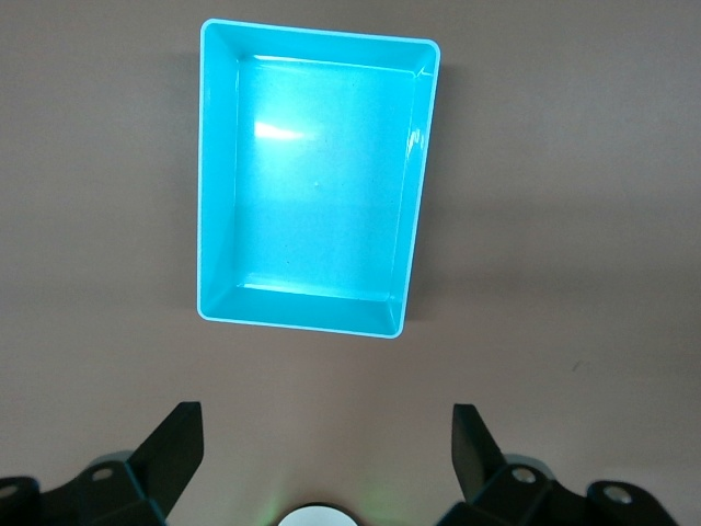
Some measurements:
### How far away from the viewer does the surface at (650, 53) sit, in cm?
51.1

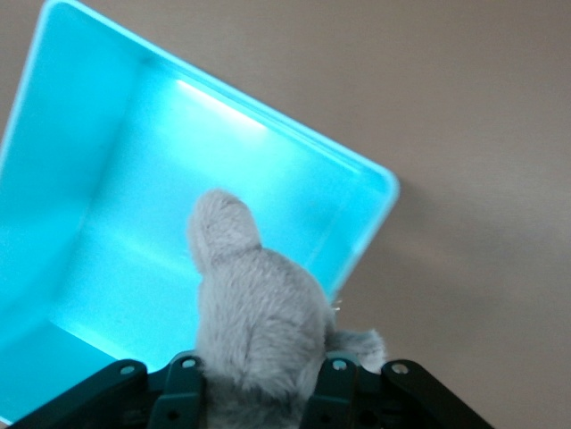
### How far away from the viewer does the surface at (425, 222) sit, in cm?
31.2

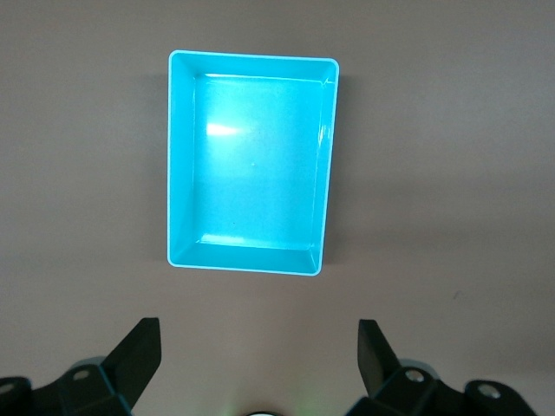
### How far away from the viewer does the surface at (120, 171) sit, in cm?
60.0

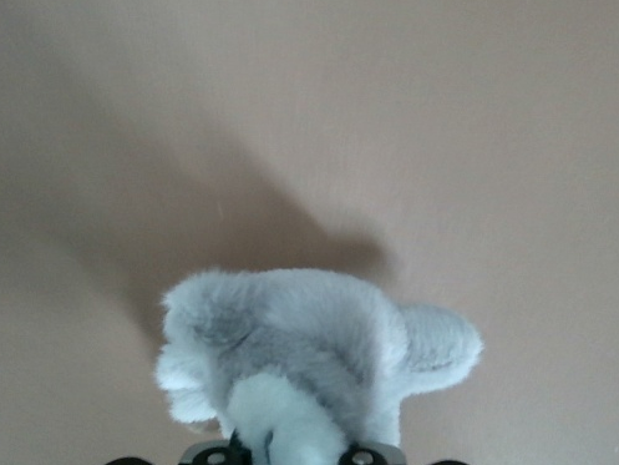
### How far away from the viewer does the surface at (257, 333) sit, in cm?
14.7

